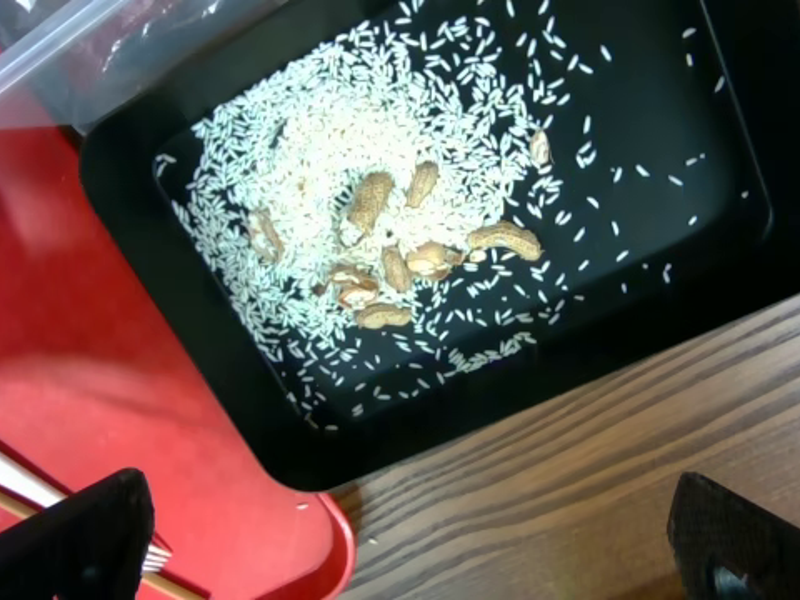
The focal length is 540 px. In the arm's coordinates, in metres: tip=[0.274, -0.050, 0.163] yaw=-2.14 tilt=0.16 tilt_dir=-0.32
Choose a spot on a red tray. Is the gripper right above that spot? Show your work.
Red tray: pixel (79, 385)
Where the gripper would land: (426, 278)
Gap right in the image ~ -0.186 m
Gap up in the image ~ -0.064 m
Image right, in the arm's axes = (cos(yaw), sin(yaw)) = (cos(-2.14), sin(-2.14)) = (-0.539, -0.842)
Image up, in the arm's axes = (-sin(yaw), cos(yaw)) = (0.842, -0.539)
Move = gap right * image right + gap up * image up = -0.186 * (-0.539, -0.842) + (-0.064) * (0.842, -0.539) = (0.046, 0.191) m
Goal = tip + move = (0.274, -0.050) + (0.046, 0.191) = (0.320, 0.141) m
Distance to move = sqrt(0.046**2 + 0.191**2) = 0.196 m
Lined up (within 0.02 m)? 0.196 >= 0.02, so no
